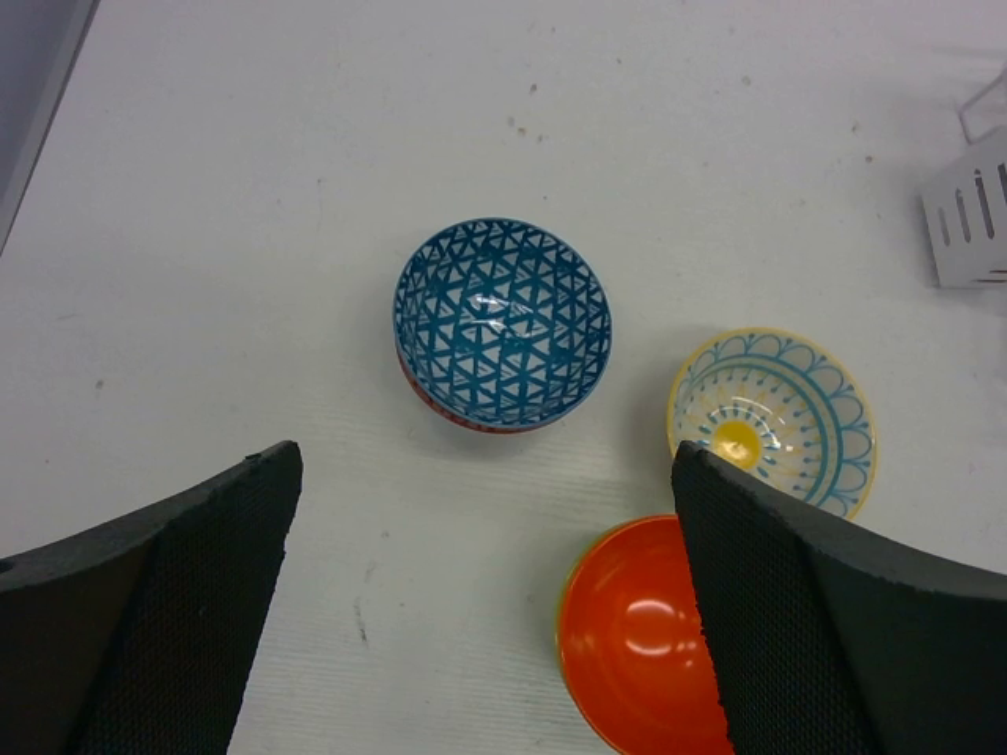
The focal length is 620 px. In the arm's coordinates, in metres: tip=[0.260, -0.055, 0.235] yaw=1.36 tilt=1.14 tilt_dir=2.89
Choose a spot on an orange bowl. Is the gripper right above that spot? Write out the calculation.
Orange bowl: pixel (634, 659)
Going straight down, the gripper lands at: (461, 535)
Error right in the picture ≈ 0.090 m
Error up in the picture ≈ -0.065 m
Picture right, in the arm's axes = (cos(yaw), sin(yaw)) = (cos(1.36), sin(1.36)) = (0.209, 0.978)
Picture up, in the arm's axes = (-sin(yaw), cos(yaw)) = (-0.978, 0.209)
Move = error right * picture right + error up * picture up = 0.090 * (0.209, 0.978) + (-0.065) * (-0.978, 0.209) = (0.082, 0.074) m
New position = tip + move = (0.260, -0.055) + (0.082, 0.074) = (0.342, 0.019) m
Distance to move = sqrt(0.082^2 + 0.074^2) = 0.110 m
Lined up (within 0.02 m)? 0.110 >= 0.02, so no
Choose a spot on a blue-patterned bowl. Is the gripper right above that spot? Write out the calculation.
Blue-patterned bowl: pixel (760, 397)
Going straight down, the gripper lands at: (461, 535)
Error right in the picture ≈ 0.184 m
Error up in the picture ≈ 0.083 m
Picture right, in the arm's axes = (cos(yaw), sin(yaw)) = (cos(1.36), sin(1.36)) = (0.209, 0.978)
Picture up, in the arm's axes = (-sin(yaw), cos(yaw)) = (-0.978, 0.209)
Move = error right * picture right + error up * picture up = 0.184 * (0.209, 0.978) + 0.083 * (-0.978, 0.209) = (-0.043, 0.197) m
New position = tip + move = (0.260, -0.055) + (-0.043, 0.197) = (0.217, 0.142) m
Distance to move = sqrt((-0.043)^2 + 0.197^2) = 0.202 m
Lined up (within 0.02 m)? 0.202 >= 0.02, so no
